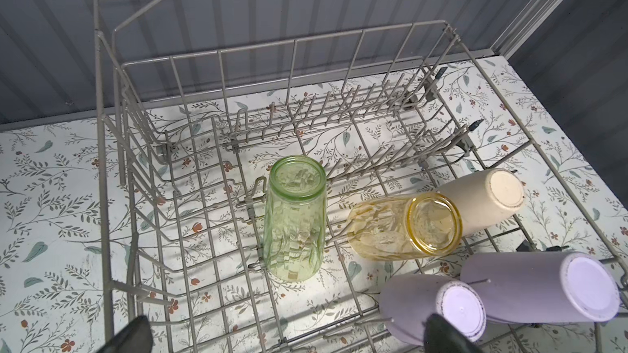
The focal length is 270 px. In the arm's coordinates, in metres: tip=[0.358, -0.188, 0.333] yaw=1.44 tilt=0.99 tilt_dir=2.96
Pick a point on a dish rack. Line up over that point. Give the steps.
Dish rack: at (196, 193)
Spot straight below the gripper: (265, 340)
Gap right in the picture ≈ -0.120 m
Gap up in the picture ≈ 0.197 m
Picture right, in the arm's axes = (cos(yaw), sin(yaw)) = (cos(1.44), sin(1.44)) = (0.130, 0.991)
Picture up, in the arm's axes = (-sin(yaw), cos(yaw)) = (-0.991, 0.130)
Move = gap right * picture right + gap up * picture up = -0.120 * (0.130, 0.991) + 0.197 * (-0.991, 0.130) = (-0.211, -0.093) m
Goal = tip + move = (0.358, -0.188) + (-0.211, -0.093) = (0.147, -0.281) m
Distance to move = sqrt((-0.211)^2 + (-0.093)^2) = 0.231 m
Lined up before moving (within 0.02 m)? 0.231 >= 0.02, so no
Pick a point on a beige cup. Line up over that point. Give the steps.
Beige cup: at (486, 195)
Spot straight below the gripper: (265, 340)
Gap right in the picture ≈ 0.262 m
Gap up in the picture ≈ 0.139 m
Picture right, in the arm's axes = (cos(yaw), sin(yaw)) = (cos(1.44), sin(1.44)) = (0.130, 0.991)
Picture up, in the arm's axes = (-sin(yaw), cos(yaw)) = (-0.991, 0.130)
Move = gap right * picture right + gap up * picture up = 0.262 * (0.130, 0.991) + 0.139 * (-0.991, 0.130) = (-0.104, 0.278) m
Goal = tip + move = (0.358, -0.188) + (-0.104, 0.278) = (0.254, 0.090) m
Distance to move = sqrt((-0.104)^2 + 0.278^2) = 0.297 m
Lined up before moving (within 0.02 m)? 0.297 >= 0.02, so no
